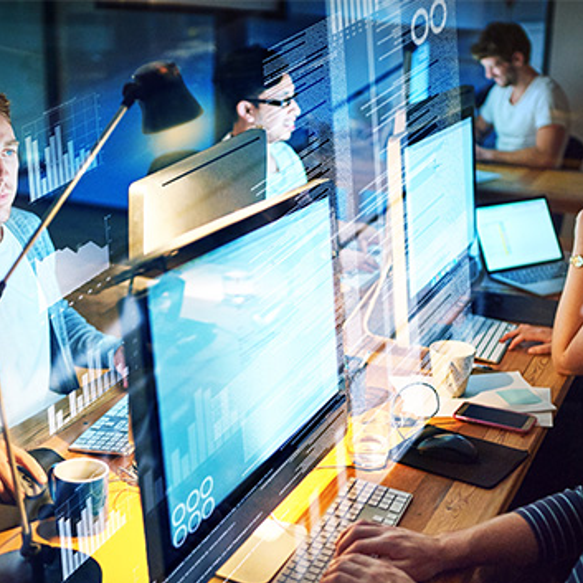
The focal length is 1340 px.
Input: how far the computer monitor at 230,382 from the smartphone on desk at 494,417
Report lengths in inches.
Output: distance from the computer monitor at 230,382 to the smartphone on desk at 494,417 is roughly 31.8 in
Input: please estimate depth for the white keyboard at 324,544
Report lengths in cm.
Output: The white keyboard at 324,544 appears at a camera distance of 210.3 cm.
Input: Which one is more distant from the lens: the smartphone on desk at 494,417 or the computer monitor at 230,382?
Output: Of the smartphone on desk at 494,417 and the computer monitor at 230,382, the one farther from the camera is the smartphone on desk.
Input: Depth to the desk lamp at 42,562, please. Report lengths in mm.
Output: In camera coordinates, the desk lamp at 42,562 has a depth of 1961 mm.
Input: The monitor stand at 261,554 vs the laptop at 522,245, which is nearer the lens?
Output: In this photo, of the monitor stand at 261,554 and the laptop at 522,245, the one closer to the camera is the monitor stand.
